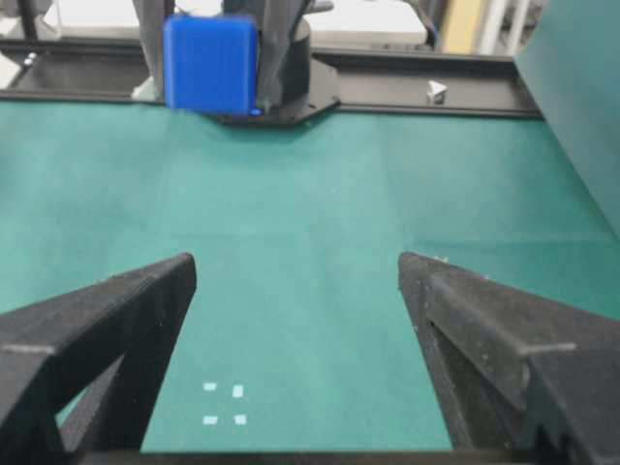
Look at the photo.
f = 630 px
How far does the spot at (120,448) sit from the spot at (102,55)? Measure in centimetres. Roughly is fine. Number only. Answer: 79
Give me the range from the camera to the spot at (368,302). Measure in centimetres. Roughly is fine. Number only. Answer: 52
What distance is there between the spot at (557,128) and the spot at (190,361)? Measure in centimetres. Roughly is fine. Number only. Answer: 51
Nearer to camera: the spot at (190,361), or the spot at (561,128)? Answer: spot at (190,361)
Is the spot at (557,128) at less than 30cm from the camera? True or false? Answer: False
